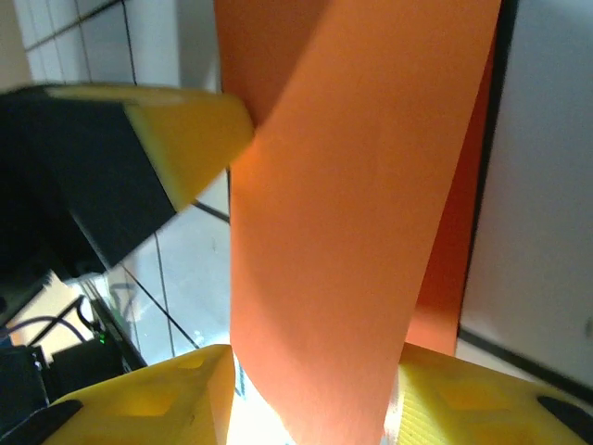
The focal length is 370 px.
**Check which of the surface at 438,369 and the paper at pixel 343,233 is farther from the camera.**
The paper at pixel 343,233.

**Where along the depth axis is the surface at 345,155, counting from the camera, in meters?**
Approx. 0.098 m.

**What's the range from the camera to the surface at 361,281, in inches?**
Approx. 4.0 in.

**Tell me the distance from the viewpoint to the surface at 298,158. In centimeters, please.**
Approx. 11.2 cm.

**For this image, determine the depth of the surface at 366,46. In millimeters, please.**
Approx. 86 mm.

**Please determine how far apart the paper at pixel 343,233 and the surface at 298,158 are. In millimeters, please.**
Approx. 27 mm.

